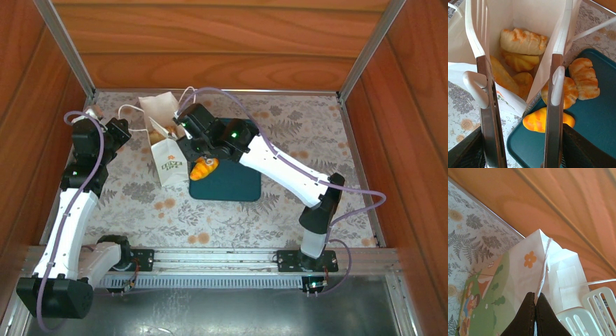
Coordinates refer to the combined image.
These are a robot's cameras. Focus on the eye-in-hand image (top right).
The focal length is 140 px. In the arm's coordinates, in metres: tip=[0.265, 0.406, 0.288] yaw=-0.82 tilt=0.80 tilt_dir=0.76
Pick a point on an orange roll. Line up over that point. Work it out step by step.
Orange roll: at (538, 120)
Spot straight below the gripper: (523, 131)
Offset right in the image ≈ 0.034 m
Offset up in the image ≈ 0.023 m
Image right, in the arm's axes = (cos(yaw), sin(yaw)) = (cos(-0.82), sin(-0.82)) = (0.682, -0.731)
Image up, in the arm's axes = (-sin(yaw), cos(yaw)) = (0.731, 0.682)
Move = offset right × image right + offset up × image up = 0.034 × (0.682, -0.731) + 0.023 × (0.731, 0.682) = (0.040, -0.009) m
New position = tip + move = (0.265, 0.406) + (0.040, -0.009) = (0.305, 0.397) m
Distance to move = √(0.040² + (-0.009)²) = 0.041 m
Lined up to begin with (within 0.02 m)? 0.041 ≥ 0.02, so no
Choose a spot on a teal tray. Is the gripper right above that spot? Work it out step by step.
Teal tray: at (603, 133)
Spot straight below the gripper: (523, 131)
Offset right in the image ≈ 0.203 m
Offset up in the image ≈ -0.008 m
Image right, in the arm's axes = (cos(yaw), sin(yaw)) = (cos(-0.82), sin(-0.82)) = (0.682, -0.731)
Image up, in the arm's axes = (-sin(yaw), cos(yaw)) = (0.731, 0.682)
Move = offset right × image right + offset up × image up = 0.203 × (0.682, -0.731) + (-0.008) × (0.731, 0.682) = (0.133, -0.154) m
New position = tip + move = (0.265, 0.406) + (0.133, -0.154) = (0.398, 0.252) m
Distance to move = √(0.133² + (-0.154)²) = 0.203 m
Lined up (within 0.02 m)? 0.203 ≥ 0.02, so no
